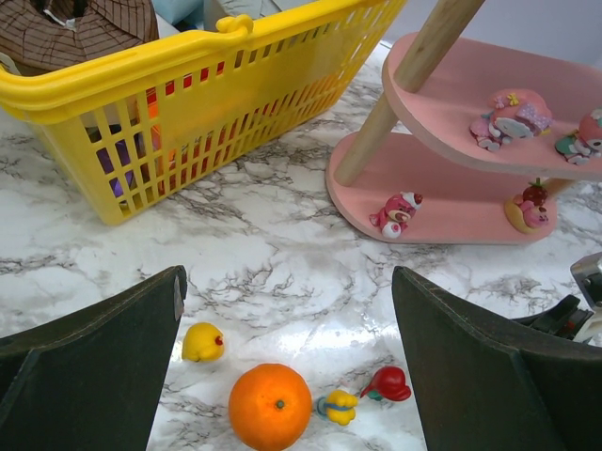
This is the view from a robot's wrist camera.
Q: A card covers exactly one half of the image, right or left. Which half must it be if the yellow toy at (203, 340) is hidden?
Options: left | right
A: left
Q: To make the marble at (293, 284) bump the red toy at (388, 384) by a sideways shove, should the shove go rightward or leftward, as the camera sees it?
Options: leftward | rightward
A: rightward
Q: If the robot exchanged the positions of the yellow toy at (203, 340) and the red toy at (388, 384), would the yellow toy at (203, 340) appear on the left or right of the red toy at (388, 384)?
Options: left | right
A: right
